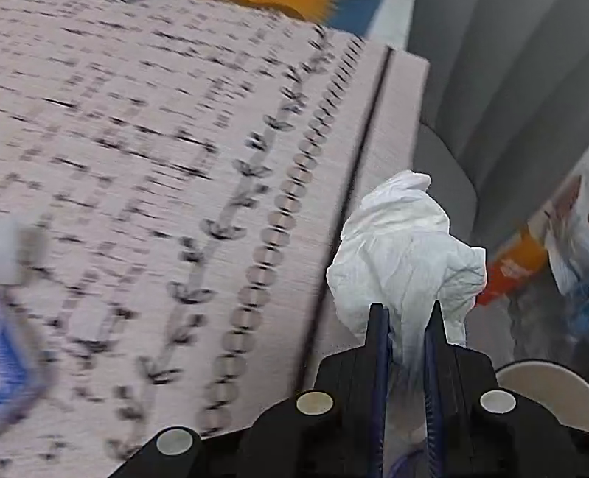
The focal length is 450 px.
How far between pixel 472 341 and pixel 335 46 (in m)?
0.897

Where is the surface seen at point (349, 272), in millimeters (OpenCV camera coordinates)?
(16, 10, 131)

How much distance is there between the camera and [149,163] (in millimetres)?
245

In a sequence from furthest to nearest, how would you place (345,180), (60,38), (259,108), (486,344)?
(486,344), (60,38), (259,108), (345,180)

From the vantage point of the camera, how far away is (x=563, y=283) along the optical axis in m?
0.849

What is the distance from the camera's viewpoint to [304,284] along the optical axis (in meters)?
0.211

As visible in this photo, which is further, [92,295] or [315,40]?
[315,40]

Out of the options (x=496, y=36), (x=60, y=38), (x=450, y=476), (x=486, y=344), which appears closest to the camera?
(x=450, y=476)

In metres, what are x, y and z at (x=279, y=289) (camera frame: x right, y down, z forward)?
(-0.007, 0.023, 0.208)

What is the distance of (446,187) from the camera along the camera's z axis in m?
0.703

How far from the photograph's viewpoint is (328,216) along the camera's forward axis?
23.8 centimetres

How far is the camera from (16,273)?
19.2cm

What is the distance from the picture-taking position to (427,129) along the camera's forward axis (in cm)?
79.7

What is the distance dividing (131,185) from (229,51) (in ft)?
0.503

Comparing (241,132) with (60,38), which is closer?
(241,132)

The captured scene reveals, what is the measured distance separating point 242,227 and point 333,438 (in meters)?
0.162

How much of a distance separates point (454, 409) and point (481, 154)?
0.705 meters

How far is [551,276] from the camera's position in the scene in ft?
3.009

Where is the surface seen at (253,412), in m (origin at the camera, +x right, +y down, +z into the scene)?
(-0.018, 0.068, 0.171)

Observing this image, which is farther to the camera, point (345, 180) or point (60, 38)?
point (60, 38)

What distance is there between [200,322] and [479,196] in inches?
23.78

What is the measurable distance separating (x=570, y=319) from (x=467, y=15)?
63.1cm

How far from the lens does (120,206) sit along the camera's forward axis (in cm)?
22.5
